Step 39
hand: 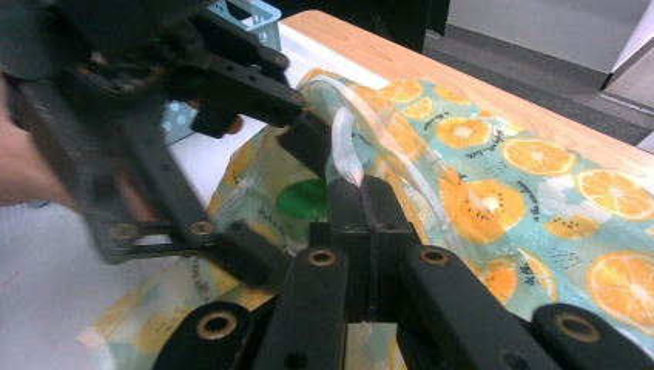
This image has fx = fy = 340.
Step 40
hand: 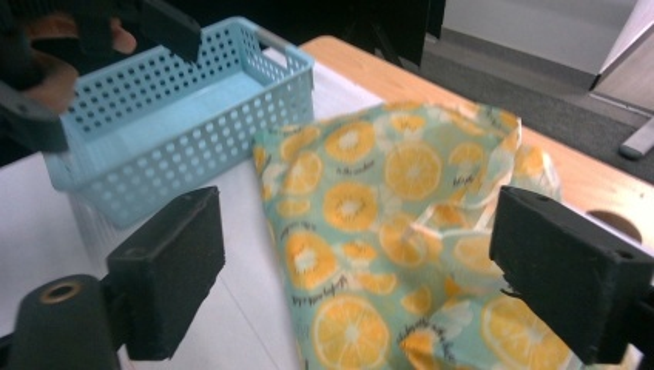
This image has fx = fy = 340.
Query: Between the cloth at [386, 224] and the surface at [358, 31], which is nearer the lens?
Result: The cloth at [386, 224]
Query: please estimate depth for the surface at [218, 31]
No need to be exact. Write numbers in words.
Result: Four hundred ninety-nine millimetres
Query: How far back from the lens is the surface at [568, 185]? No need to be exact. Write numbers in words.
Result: Three hundred fifty-eight millimetres
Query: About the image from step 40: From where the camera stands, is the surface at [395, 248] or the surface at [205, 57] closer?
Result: The surface at [395, 248]
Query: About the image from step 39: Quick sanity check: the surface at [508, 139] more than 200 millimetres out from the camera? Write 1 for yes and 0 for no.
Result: 1
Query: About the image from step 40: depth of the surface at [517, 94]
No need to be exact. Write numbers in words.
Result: One thousand four hundred forty-five millimetres
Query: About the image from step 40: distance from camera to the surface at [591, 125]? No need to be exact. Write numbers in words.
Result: One thousand two hundred seventy-seven millimetres
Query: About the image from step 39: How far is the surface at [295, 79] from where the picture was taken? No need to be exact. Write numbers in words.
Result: Three hundred ninety-nine millimetres
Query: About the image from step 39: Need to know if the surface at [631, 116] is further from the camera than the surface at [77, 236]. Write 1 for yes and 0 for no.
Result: 1
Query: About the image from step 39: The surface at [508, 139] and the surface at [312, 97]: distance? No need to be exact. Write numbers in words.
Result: Two hundred two millimetres
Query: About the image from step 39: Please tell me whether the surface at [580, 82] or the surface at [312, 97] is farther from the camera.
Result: The surface at [580, 82]
